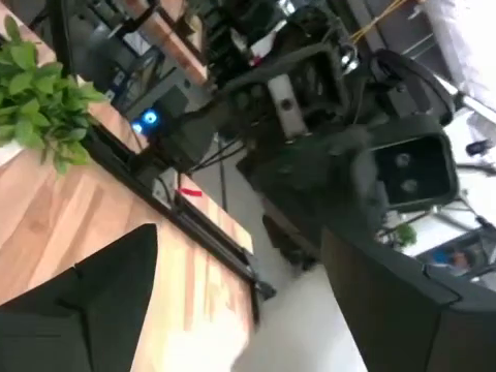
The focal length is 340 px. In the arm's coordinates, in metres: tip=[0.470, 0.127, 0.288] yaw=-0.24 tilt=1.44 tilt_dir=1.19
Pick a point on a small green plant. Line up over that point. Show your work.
Small green plant: at (23, 94)
Where the gripper would land: below the picture
Offset right in the picture ≈ -0.115 m
Offset up in the picture ≈ 0.225 m
Picture right, in the arm's axes = (cos(yaw), sin(yaw)) = (cos(-0.24), sin(-0.24)) = (0.971, -0.238)
Picture up, in the arm's axes = (-sin(yaw), cos(yaw)) = (0.238, 0.971)
Move = offset right × picture right + offset up × picture up = -0.115 × (0.971, -0.238) + 0.225 × (0.238, 0.971) = (-0.058, 0.246) m
New position = tip + move = (0.470, 0.127) + (-0.058, 0.246) = (0.412, 0.373) m
Length of the move = √((-0.058)² + 0.246²) = 0.253 m
Lined up to begin with (within 0.02 m)? 0.253 ≥ 0.02, so no
